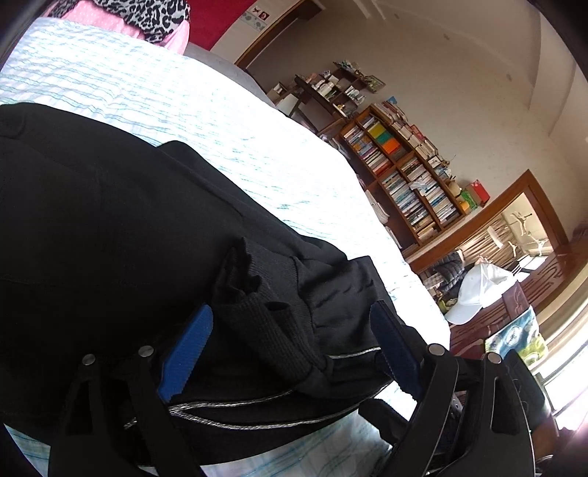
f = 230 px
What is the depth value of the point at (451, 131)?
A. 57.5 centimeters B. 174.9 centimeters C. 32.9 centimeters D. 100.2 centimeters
B
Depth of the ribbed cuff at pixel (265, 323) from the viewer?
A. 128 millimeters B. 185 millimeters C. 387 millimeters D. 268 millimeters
A
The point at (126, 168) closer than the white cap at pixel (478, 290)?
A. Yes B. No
A
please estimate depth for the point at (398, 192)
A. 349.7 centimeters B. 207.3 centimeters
B
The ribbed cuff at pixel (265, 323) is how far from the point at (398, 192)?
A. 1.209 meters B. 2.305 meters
B
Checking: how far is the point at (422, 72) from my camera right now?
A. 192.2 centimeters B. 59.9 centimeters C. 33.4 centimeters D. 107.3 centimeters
A
